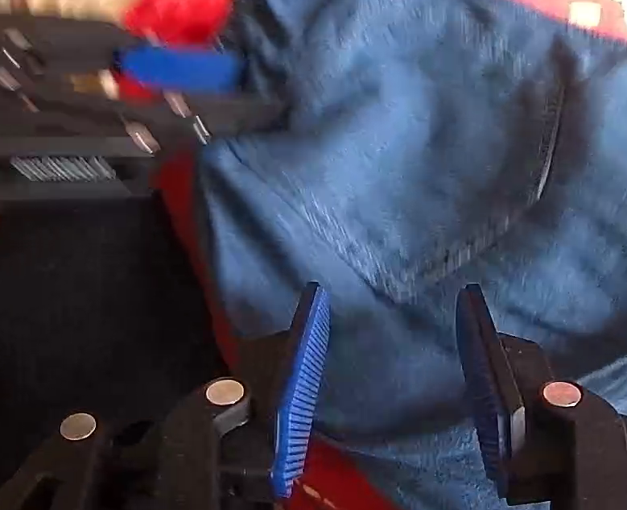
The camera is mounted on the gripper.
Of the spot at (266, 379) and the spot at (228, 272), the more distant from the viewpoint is the spot at (228, 272).
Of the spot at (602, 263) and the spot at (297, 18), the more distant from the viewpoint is the spot at (297, 18).
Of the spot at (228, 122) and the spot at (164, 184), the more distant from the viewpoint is the spot at (164, 184).
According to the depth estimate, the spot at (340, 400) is 0.146 m from the camera.
